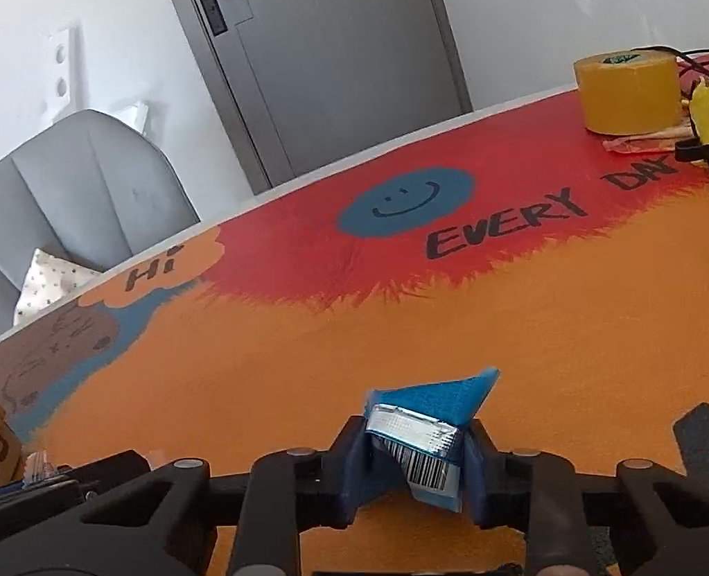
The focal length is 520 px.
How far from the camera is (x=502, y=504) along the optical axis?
8.8 centimetres

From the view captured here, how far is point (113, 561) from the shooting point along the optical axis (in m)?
0.06

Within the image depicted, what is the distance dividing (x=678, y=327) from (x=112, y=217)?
883 mm

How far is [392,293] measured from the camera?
25.8 cm

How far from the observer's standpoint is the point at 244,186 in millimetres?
1841

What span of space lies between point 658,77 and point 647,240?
0.15 m

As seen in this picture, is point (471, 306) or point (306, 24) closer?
point (471, 306)

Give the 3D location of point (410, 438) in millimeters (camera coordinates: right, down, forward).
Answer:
(13, 36, 120)

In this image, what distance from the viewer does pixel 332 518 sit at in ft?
0.31

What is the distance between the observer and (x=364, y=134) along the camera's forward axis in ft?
5.98

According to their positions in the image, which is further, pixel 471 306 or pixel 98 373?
pixel 98 373

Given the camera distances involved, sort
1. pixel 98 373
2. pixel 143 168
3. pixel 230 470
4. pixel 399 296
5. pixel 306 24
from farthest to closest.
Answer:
1. pixel 306 24
2. pixel 143 168
3. pixel 98 373
4. pixel 399 296
5. pixel 230 470

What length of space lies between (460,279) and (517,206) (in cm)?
7.1

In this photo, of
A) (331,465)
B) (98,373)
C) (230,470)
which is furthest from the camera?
(98,373)

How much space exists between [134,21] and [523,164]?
164.6cm

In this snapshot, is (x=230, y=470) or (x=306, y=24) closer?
(x=230, y=470)

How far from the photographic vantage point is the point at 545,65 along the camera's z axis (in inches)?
44.69

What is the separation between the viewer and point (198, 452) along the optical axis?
0.21 m

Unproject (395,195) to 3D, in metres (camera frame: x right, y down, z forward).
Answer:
(0.028, -0.064, 0.353)

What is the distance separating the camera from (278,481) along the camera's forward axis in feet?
0.28

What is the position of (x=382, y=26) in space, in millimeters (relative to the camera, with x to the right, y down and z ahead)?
(78, -907, 1637)

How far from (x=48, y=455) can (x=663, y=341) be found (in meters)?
0.31

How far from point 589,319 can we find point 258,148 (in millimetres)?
1715
